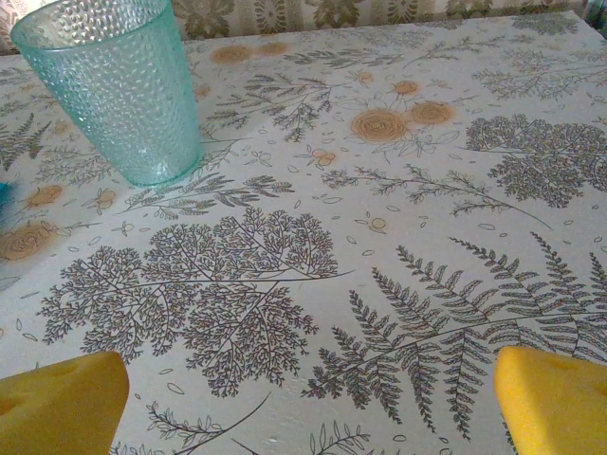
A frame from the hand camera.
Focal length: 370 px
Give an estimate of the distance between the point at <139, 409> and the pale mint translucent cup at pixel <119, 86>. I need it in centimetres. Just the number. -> 15.0
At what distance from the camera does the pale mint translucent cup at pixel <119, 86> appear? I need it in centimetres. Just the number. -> 17.9
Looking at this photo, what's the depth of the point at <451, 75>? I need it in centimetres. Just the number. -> 30.9
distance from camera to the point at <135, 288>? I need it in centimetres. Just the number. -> 19.5
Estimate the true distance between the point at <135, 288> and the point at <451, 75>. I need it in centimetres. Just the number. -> 29.0
